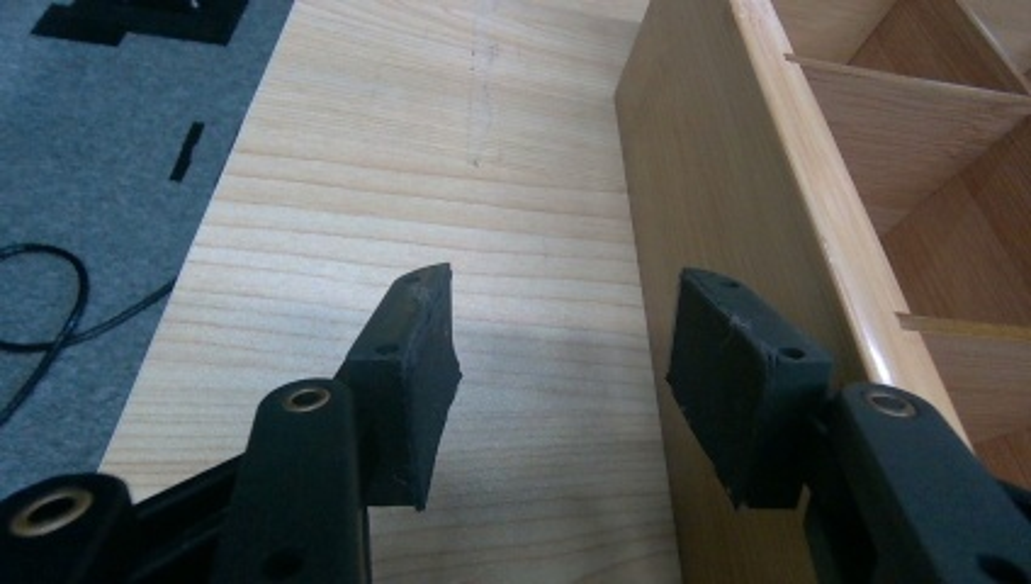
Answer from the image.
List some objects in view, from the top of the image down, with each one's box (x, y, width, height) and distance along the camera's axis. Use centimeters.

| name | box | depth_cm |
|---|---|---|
| wooden compartment box | [615, 0, 416, 582] | 14.8 |
| black tape strip | [170, 122, 34, 60] | 94.1 |

